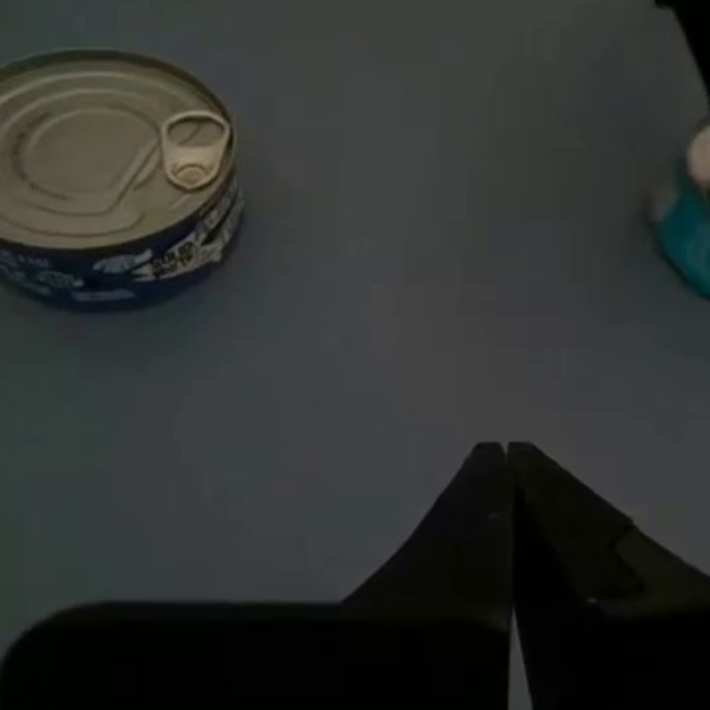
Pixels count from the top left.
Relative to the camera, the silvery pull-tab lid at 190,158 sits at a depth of 198 mm.
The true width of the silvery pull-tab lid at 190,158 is 18 mm.
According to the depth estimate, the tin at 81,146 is 195 mm from the camera.
